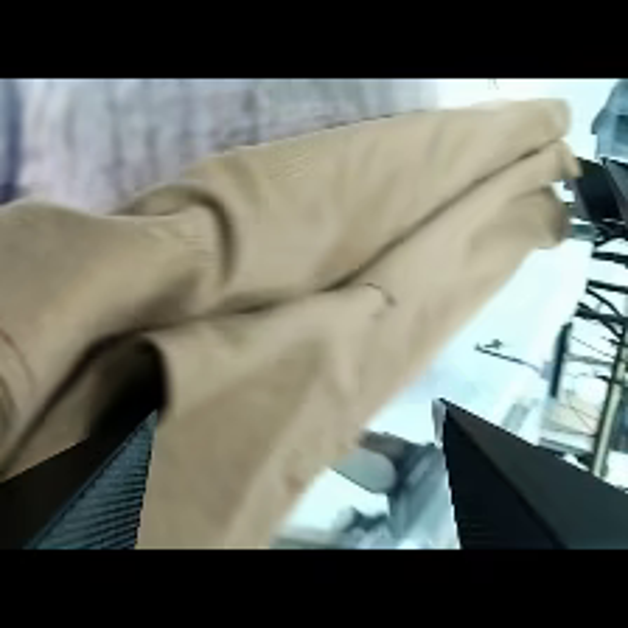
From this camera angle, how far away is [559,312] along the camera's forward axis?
1064 millimetres

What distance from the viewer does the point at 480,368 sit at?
0.755 meters

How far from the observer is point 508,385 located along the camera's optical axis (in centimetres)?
83.7

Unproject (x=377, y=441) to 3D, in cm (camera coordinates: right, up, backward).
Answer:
(6.7, -9.3, -53.7)

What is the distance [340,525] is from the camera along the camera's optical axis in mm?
503

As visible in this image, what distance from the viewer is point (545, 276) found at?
94.2cm

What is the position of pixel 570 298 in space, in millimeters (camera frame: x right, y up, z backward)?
(462, 44, -1119)

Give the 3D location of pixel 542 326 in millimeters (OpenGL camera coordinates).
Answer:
(361, -2, -973)

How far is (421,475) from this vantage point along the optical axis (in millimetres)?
637

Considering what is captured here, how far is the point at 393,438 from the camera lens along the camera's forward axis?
57.2 cm

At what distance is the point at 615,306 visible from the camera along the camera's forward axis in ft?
9.233

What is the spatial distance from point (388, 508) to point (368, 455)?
0.083 m

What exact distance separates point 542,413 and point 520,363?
320 millimetres

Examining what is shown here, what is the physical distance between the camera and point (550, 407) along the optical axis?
122.3cm
